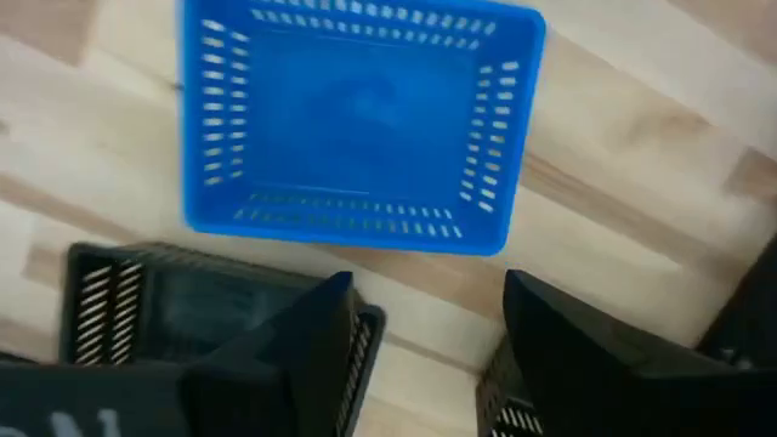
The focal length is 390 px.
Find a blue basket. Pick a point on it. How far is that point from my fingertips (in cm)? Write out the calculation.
Where the fingertips would meet: pixel (430, 288), depth ≈ 10.9 cm
Blue basket: pixel (357, 98), depth ≈ 22.7 cm
Forward = object depth − fingertip depth = 22.7 − 10.9 = 11.8 cm
Right of the fingertips ≈ -3.1 cm
Down from the fingertips ≈ -9.0 cm
Total distance = √(forward² + right² + down²) = √(11.8² + (-3.1)² + (-9.0)²) = 15.2 cm
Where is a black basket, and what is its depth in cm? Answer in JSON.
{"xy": [163, 299], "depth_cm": 24.6}
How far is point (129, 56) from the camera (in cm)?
21.3
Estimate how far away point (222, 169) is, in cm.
20.7
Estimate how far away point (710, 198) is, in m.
0.264
